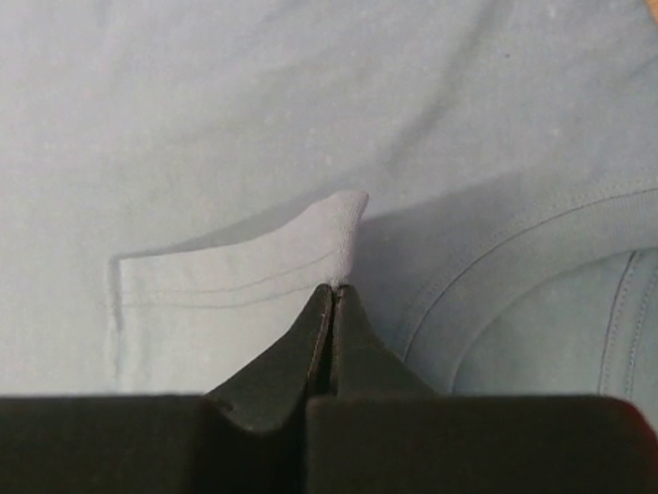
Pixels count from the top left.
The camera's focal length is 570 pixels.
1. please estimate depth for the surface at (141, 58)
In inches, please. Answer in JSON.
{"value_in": 10.6}
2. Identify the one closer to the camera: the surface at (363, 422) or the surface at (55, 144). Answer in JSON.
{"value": "surface at (363, 422)"}
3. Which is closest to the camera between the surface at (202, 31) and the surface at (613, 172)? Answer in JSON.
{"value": "surface at (613, 172)"}
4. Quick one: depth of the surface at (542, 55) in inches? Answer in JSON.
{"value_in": 7.9}
